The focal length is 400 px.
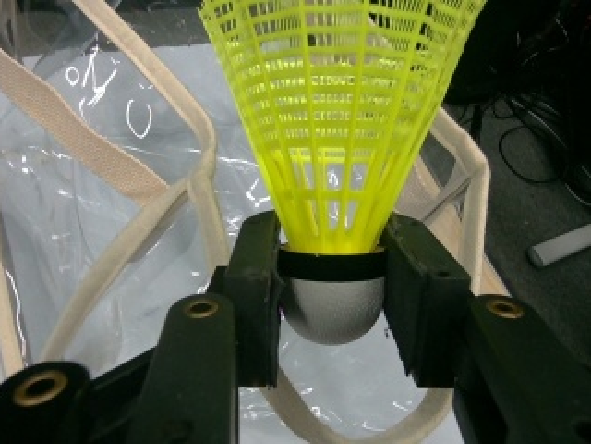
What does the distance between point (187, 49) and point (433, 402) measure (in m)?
0.42

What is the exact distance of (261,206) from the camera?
0.35m

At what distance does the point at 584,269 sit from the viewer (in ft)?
4.21

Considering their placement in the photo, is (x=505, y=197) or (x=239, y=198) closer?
(x=239, y=198)

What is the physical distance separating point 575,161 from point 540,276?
21.96 inches

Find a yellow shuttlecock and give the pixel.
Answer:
(337,119)

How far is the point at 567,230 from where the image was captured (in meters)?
1.34

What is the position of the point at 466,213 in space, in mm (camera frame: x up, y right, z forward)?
(3, 63, 148)

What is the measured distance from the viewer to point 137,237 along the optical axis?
0.514ft

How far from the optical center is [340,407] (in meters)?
0.30

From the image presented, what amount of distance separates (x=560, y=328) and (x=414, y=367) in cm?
134.0

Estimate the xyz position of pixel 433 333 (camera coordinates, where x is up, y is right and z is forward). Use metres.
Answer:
(-0.021, 0.026, 0.075)

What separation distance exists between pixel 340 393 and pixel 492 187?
1.25 m

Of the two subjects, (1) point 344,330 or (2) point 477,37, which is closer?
(1) point 344,330

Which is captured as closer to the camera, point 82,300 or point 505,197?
point 82,300

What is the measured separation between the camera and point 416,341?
0.08 m

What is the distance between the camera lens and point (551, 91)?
1650mm

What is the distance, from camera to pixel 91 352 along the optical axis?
0.893 ft
